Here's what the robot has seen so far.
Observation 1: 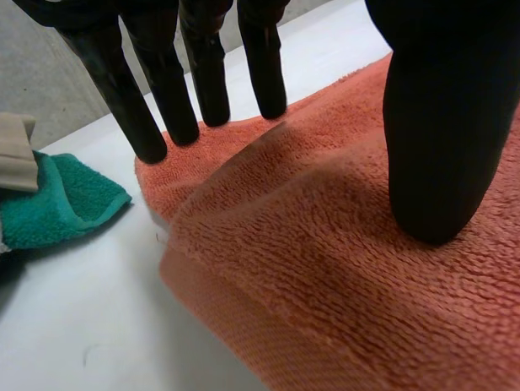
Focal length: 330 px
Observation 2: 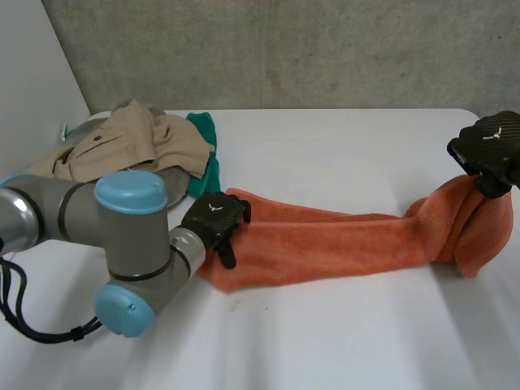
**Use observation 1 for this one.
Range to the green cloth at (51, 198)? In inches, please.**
8.2 inches

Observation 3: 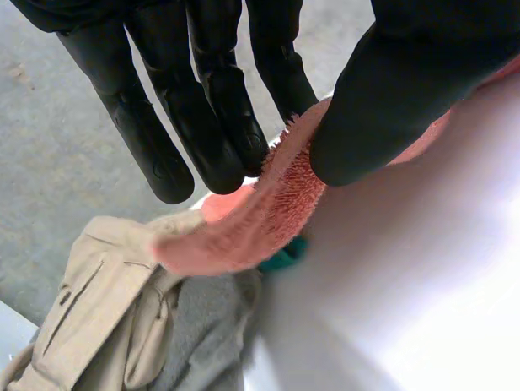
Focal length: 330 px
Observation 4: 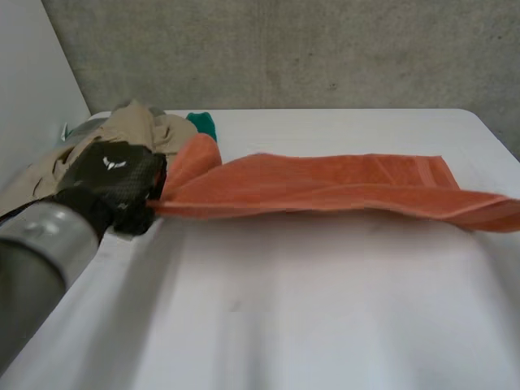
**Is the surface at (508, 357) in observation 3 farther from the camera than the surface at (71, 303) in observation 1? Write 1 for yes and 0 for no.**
1

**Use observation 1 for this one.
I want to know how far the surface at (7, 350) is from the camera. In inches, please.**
6.1 inches

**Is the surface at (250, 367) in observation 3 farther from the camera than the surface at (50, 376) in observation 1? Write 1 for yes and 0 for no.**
1

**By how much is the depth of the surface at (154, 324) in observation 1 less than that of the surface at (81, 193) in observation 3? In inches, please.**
21.4 inches

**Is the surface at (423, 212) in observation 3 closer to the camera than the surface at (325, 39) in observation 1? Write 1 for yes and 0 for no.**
1

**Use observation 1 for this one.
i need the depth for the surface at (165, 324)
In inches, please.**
5.4 inches

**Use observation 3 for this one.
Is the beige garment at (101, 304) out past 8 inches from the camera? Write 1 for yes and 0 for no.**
1

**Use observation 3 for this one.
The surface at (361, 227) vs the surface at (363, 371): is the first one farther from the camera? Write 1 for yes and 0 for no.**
1

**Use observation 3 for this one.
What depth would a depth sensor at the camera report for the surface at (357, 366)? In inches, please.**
10.7 inches

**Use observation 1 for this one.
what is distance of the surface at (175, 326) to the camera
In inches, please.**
5.3 inches

